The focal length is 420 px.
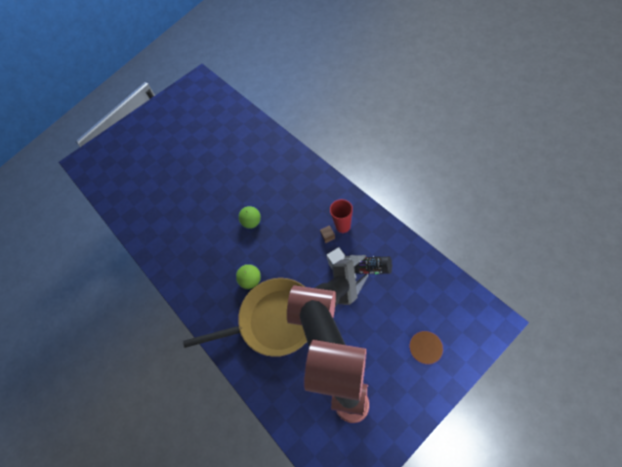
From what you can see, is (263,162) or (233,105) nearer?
(263,162)

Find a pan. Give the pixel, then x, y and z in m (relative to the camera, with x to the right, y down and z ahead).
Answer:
(264, 320), at (-0.145, 0.271, 1.298)

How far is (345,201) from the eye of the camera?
52.76 inches

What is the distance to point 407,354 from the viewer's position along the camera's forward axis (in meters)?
1.205

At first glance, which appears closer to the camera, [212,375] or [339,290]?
[339,290]

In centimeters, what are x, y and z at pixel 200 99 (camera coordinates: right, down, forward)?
(-47.1, -57.2, 178.8)

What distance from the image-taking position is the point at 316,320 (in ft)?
2.200

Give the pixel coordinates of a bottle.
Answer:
[374, 266]

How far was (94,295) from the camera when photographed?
243.0cm

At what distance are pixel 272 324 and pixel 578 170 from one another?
2120 mm

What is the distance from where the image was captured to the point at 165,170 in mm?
1629

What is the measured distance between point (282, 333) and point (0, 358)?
1978 millimetres

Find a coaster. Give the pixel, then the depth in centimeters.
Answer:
(426, 347), 120.4 centimeters

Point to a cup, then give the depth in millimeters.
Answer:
[342, 211], 1389 millimeters

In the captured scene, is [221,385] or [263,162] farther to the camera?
[221,385]

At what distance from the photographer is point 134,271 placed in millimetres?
2473

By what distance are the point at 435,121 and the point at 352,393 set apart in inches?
97.38

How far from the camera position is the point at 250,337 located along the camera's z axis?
1260mm

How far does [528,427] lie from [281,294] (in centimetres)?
136.4

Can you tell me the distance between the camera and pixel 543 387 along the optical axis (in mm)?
1933

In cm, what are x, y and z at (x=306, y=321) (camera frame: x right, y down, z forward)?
(-0.8, 14.5, 68.9)
